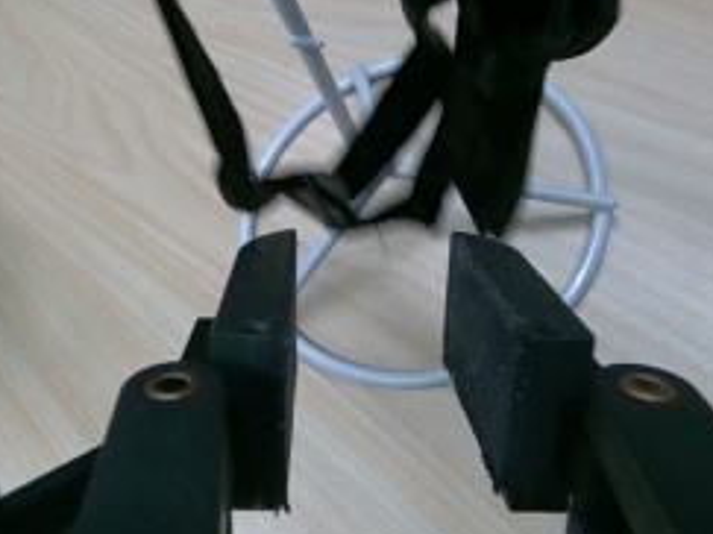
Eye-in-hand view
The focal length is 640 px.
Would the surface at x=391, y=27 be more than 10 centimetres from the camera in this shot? yes
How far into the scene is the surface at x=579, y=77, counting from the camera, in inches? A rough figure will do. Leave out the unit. 10
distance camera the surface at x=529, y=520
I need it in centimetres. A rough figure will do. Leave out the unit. 19
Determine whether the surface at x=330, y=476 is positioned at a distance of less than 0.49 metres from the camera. yes
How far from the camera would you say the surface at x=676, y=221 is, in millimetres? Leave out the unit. 211
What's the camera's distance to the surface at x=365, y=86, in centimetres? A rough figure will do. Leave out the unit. 27
